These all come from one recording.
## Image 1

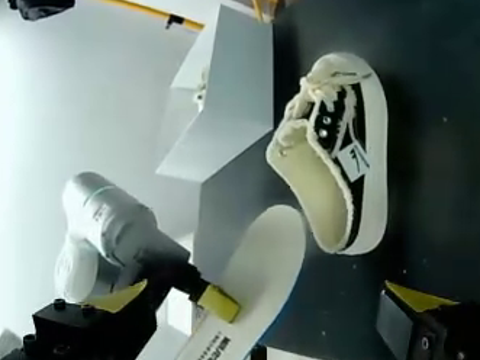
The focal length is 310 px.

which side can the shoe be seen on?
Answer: Right.
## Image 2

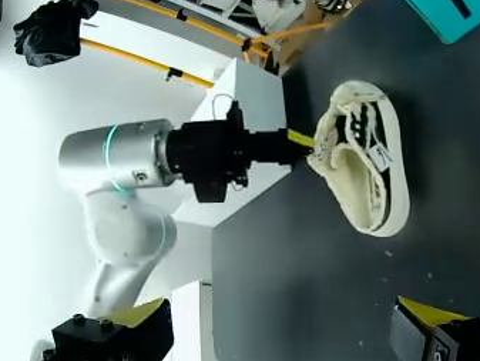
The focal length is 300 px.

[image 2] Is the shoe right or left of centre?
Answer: Right.
